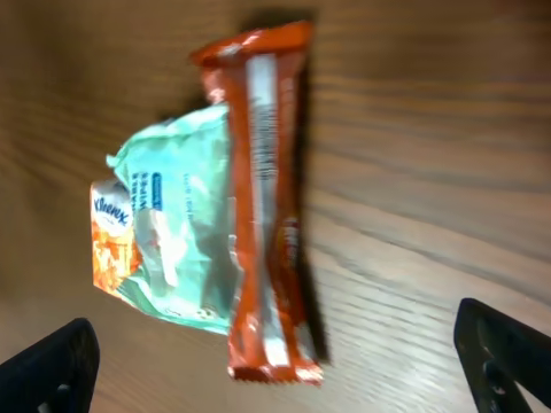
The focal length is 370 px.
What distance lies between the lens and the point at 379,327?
0.177m

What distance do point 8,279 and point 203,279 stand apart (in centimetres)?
31.9

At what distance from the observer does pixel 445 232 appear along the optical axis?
15.3 centimetres

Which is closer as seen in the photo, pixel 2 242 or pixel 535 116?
pixel 535 116

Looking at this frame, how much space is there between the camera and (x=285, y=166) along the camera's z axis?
0.531ft

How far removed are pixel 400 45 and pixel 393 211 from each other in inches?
2.65

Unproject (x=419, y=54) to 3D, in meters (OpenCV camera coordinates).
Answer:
(0.055, -0.058, 0.143)

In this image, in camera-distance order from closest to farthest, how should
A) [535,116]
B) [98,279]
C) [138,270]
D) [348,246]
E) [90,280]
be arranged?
[535,116] → [348,246] → [138,270] → [98,279] → [90,280]

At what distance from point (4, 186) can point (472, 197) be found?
38.5 centimetres

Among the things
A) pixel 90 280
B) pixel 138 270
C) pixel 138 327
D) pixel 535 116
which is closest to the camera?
pixel 535 116

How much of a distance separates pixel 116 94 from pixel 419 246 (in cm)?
20.0

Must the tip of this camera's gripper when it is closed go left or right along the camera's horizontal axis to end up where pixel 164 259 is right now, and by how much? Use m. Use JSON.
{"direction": "left", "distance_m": 0.052}

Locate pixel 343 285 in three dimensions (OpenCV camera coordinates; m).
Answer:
(0.033, 0.038, 0.182)

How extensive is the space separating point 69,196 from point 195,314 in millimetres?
168

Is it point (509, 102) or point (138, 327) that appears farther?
point (138, 327)

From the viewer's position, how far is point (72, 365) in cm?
8.3

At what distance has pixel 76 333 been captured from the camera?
8.6 centimetres

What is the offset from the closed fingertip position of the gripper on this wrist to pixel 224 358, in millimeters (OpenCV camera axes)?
(-30, 63, 142)

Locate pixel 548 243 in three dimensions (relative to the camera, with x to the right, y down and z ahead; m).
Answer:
(0.098, 0.014, 0.136)

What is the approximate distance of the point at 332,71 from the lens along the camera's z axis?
6.37 inches

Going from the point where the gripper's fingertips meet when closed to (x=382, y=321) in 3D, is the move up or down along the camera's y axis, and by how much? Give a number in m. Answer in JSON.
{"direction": "down", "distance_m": 0.020}

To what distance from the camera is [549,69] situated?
125 mm

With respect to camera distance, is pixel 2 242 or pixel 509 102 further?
pixel 2 242

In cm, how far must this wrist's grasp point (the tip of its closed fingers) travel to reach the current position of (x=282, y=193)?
8.1

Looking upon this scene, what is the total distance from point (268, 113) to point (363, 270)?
0.084m

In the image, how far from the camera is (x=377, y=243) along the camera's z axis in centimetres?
16.9

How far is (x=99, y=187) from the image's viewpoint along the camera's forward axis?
0.704 ft
